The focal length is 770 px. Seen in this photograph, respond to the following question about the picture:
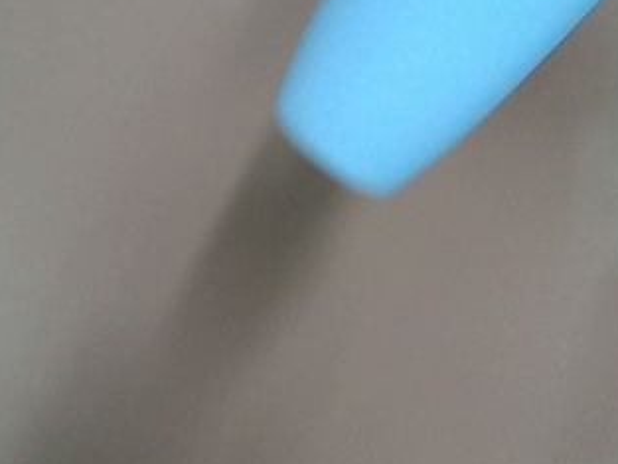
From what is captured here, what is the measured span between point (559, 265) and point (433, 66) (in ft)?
1.623

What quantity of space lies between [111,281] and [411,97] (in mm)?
311

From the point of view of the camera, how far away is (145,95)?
1.794 ft

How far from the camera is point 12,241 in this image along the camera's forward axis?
484mm

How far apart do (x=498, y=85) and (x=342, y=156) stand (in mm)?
59

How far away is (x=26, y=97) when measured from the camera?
1.664 ft

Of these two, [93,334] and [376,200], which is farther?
[376,200]

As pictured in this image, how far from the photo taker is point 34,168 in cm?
50.0

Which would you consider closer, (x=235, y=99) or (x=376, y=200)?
(x=235, y=99)

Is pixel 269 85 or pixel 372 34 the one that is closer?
pixel 372 34

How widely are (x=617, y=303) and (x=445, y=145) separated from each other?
520 mm

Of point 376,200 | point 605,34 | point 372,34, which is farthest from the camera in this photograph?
point 605,34

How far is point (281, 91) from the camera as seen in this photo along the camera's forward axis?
27.8 centimetres

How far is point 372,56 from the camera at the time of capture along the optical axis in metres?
0.254

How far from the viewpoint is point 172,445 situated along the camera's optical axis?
505 mm

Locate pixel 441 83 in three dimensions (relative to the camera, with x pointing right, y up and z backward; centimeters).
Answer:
(4.4, 5.0, -25.4)

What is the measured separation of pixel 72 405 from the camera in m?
0.481

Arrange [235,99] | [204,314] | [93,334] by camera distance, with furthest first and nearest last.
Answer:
[235,99] → [204,314] → [93,334]

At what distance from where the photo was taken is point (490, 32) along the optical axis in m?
0.245

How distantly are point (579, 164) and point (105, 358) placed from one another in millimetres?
487

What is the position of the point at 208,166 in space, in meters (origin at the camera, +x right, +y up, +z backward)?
(-0.074, 0.048, -0.558)

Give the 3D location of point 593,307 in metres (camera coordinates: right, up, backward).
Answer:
(0.262, -0.069, -0.709)

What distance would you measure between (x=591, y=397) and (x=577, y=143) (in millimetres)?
243
